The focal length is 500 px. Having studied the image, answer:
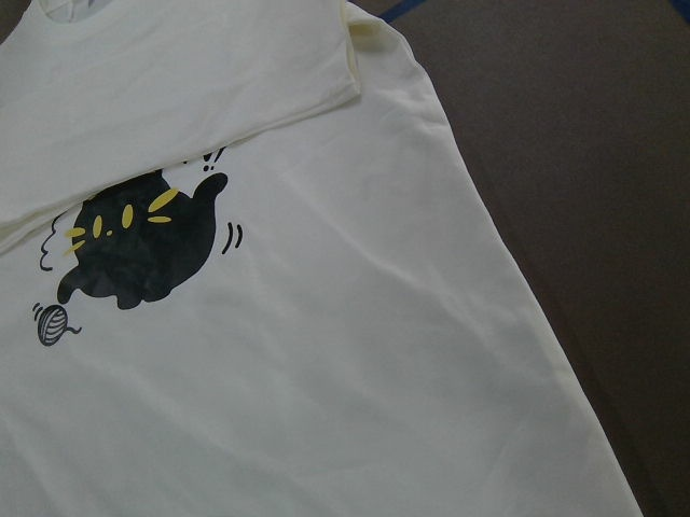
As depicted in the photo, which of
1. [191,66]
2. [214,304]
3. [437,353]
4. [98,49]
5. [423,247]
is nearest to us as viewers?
[437,353]

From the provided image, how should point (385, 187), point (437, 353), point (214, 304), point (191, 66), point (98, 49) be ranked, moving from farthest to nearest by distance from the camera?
point (98, 49) > point (191, 66) > point (214, 304) > point (385, 187) > point (437, 353)

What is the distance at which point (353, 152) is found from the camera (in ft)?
1.028

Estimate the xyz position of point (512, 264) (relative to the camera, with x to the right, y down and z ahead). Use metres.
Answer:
(0.084, 0.004, 0.252)

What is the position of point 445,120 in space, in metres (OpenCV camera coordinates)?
(0.059, -0.081, 0.293)

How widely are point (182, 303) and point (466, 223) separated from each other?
0.189 meters

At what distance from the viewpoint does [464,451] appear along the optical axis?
236 mm

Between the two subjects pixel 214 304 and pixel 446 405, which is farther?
pixel 214 304

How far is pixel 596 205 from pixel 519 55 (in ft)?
0.336

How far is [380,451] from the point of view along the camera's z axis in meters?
0.251

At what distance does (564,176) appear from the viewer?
0.844 ft

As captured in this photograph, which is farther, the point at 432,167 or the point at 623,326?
the point at 432,167

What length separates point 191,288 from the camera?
33.1cm

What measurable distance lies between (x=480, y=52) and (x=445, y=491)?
0.801ft

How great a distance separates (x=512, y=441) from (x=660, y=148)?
0.519 ft

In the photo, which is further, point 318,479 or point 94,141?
point 94,141

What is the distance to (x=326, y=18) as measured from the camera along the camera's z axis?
0.345m

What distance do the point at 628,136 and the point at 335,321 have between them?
18.0cm

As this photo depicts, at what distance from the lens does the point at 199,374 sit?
308 mm

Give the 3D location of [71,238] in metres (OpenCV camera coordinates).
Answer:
(-0.218, -0.015, 0.396)

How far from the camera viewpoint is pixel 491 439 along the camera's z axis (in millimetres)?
233

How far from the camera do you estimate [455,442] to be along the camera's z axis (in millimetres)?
239
